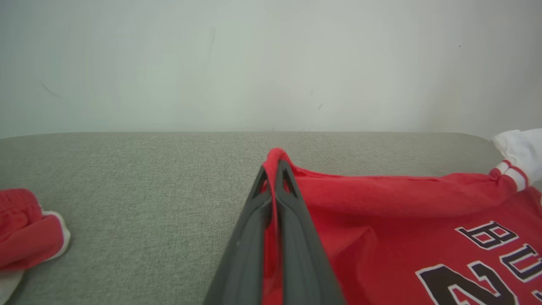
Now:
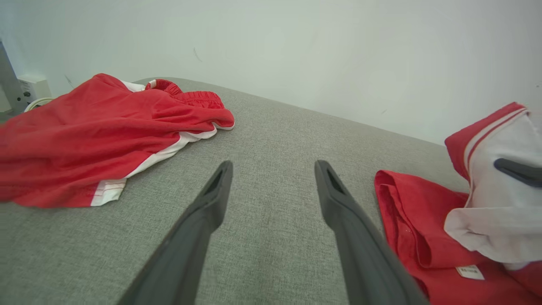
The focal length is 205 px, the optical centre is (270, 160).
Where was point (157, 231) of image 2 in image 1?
out of view
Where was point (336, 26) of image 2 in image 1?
[235, 16]
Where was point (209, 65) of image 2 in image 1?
[73, 99]
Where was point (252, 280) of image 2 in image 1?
out of view
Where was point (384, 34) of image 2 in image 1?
[295, 18]
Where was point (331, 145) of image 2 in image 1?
hidden
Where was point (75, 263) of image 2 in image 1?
out of view
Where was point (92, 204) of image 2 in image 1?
out of view
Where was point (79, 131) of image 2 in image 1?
out of view
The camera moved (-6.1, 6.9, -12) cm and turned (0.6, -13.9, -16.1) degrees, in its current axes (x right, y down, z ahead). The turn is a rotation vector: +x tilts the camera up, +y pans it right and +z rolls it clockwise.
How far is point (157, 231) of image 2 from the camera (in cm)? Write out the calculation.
In image 1: out of view, so can't triangulate
Depth ≈ 16.1 cm
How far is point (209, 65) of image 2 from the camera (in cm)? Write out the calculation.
In image 1: (73, 99)
Lens distortion: too large to triangulate
Depth ≈ 56.9 cm
